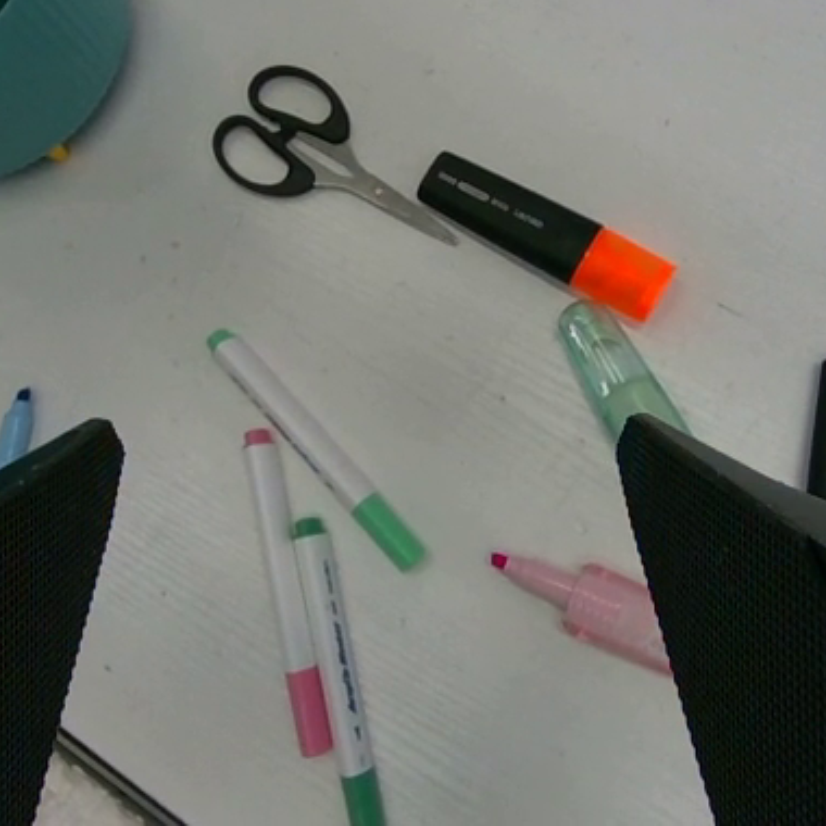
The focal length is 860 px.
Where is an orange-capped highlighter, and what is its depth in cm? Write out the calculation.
Pixel: (564, 244)
Opposite edges: (425, 176), (660, 293)
Size in pixels = √((660 - 425)² + (293 - 176)²) = 263 px
True size ≈ 10.4 cm
Distance = focal length × true size / size in pixels = 860 × 10.4 / 263 = 34.0 cm
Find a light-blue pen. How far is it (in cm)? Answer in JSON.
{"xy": [14, 429], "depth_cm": 35.8}
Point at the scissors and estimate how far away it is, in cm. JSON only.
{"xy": [327, 135], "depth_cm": 36.9}
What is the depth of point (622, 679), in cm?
30.6
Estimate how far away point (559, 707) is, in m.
0.31
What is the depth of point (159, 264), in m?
0.37
